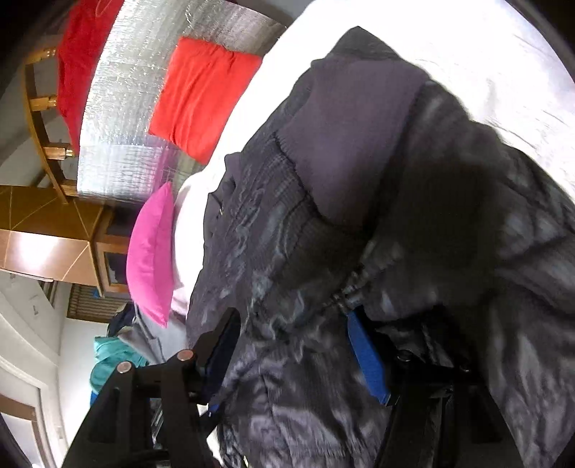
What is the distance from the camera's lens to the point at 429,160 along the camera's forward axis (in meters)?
0.068

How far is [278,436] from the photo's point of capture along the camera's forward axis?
0.471ft

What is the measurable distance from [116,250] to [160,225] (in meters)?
0.545

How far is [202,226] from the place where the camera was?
514 millimetres

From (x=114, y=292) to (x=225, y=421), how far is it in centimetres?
113.7

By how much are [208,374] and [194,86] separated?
75.2 centimetres

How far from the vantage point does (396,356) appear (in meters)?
0.074

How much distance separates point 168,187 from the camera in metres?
0.488

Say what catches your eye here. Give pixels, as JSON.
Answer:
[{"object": "plain ribbed cuff", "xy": [352, 143]}]

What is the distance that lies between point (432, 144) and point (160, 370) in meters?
0.140

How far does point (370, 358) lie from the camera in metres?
0.080

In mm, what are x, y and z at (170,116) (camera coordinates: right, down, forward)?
(-424, -481, 579)

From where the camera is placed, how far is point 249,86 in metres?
0.404

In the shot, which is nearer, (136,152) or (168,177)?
(136,152)

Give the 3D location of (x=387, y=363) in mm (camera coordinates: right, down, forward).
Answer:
(37, 42, 71)

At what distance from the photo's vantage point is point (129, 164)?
27.96 inches

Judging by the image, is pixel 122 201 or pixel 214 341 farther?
pixel 122 201

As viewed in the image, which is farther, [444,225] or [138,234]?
[138,234]
